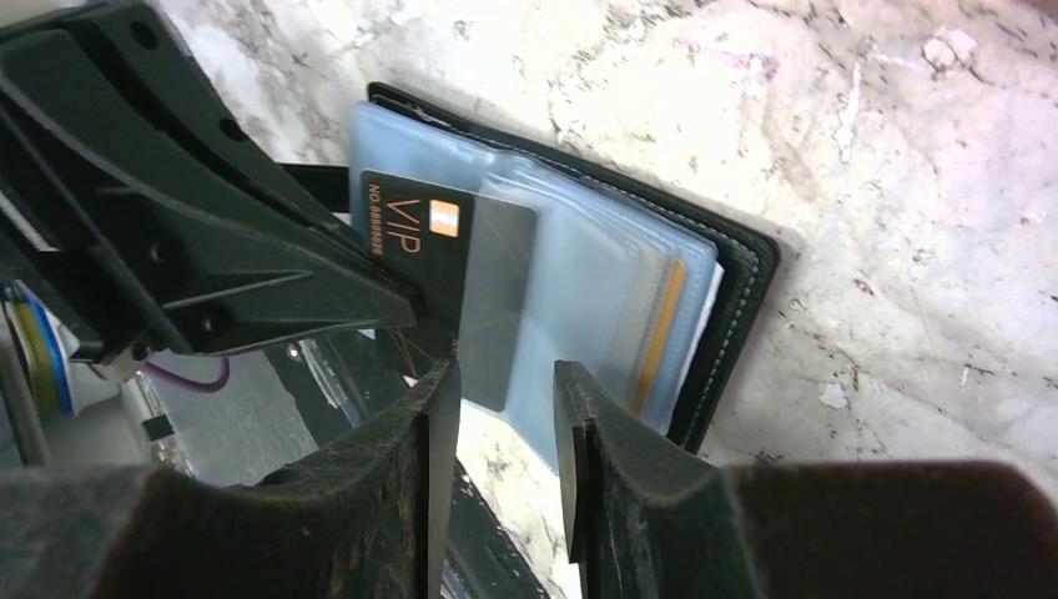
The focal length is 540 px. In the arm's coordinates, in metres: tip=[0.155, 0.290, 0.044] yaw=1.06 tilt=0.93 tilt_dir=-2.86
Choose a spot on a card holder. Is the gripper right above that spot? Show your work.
Card holder: pixel (747, 250)
Spot straight below the gripper: (558, 349)
Offset right in the image ~ 0.051 m
Offset up in the image ~ 0.036 m
Image right, in the arm's axes = (cos(yaw), sin(yaw)) = (cos(1.06), sin(1.06)) = (0.489, 0.872)
Image up, in the arm's axes = (-sin(yaw), cos(yaw)) = (-0.872, 0.489)
Move = offset right * image right + offset up * image up = 0.051 * (0.489, 0.872) + 0.036 * (-0.872, 0.489) = (-0.006, 0.062) m
New position = tip + move = (0.155, 0.290) + (-0.006, 0.062) = (0.149, 0.352) m
Distance to move = sqrt((-0.006)**2 + 0.062**2) = 0.062 m
Lined up (within 0.02 m)? 0.062 >= 0.02, so no
